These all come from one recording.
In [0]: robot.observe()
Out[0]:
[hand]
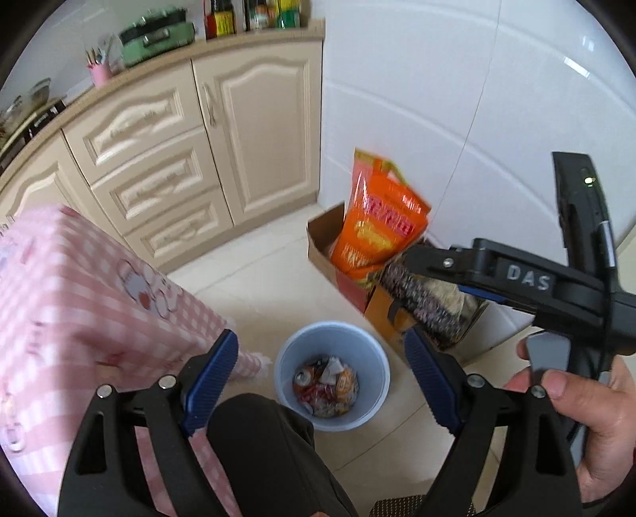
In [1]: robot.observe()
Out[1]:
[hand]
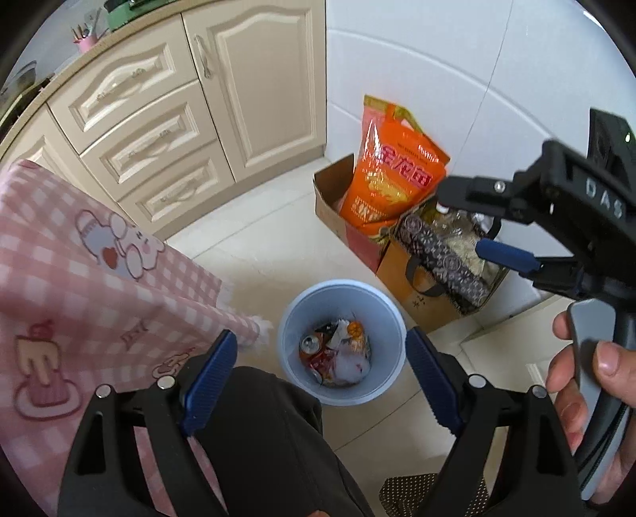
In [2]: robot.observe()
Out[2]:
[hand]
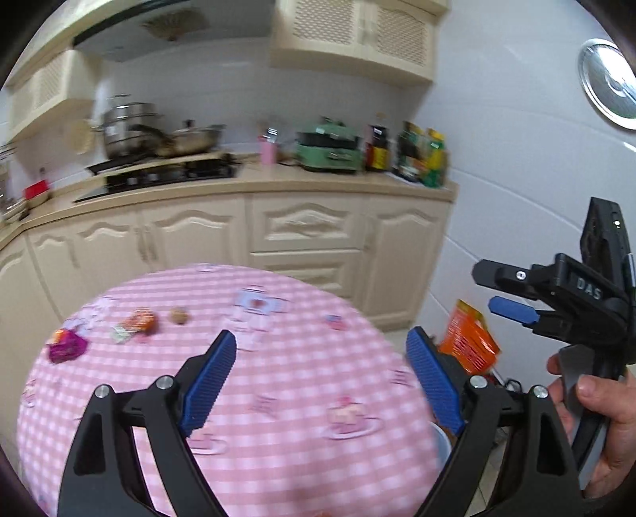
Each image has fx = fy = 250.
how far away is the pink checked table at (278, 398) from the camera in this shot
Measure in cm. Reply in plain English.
From where the picture was taken, the pink checked table at (278, 398) is about 22 cm away.
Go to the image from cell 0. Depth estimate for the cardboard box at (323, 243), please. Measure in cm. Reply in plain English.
Along the camera's viewing axis, the cardboard box at (323, 243) is 90 cm out.
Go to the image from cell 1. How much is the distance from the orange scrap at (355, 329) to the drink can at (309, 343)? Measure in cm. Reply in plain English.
As the crow flies, the orange scrap at (355, 329) to the drink can at (309, 343) is 13 cm.
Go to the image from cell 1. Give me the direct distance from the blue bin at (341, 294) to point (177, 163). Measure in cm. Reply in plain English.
The estimated distance from point (177, 163) to the blue bin at (341, 294) is 64 cm.
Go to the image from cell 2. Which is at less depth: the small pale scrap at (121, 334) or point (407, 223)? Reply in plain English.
When the small pale scrap at (121, 334) and point (407, 223) are compared by distance to the camera, the closer is the small pale scrap at (121, 334).
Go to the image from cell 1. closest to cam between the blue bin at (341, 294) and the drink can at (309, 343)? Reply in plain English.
Between the drink can at (309, 343) and the blue bin at (341, 294), the nearer to the camera turns out to be the blue bin.
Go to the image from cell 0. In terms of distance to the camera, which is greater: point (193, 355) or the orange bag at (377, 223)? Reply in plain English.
Of point (193, 355) and the orange bag at (377, 223), the one with the larger depth is the orange bag at (377, 223).
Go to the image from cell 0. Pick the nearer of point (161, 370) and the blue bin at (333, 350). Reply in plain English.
Of point (161, 370) and the blue bin at (333, 350), the camera is closer to point (161, 370).
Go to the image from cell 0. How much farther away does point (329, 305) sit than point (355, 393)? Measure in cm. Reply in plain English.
The front-to-back separation from point (355, 393) back to point (329, 305) is 23 cm.
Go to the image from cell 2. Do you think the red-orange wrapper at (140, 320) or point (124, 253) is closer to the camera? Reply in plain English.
Looking at the red-orange wrapper at (140, 320) and point (124, 253), the camera sits closer to the red-orange wrapper at (140, 320).
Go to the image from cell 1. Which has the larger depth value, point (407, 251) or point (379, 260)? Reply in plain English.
Looking at point (407, 251) and point (379, 260), the one further back is point (379, 260).
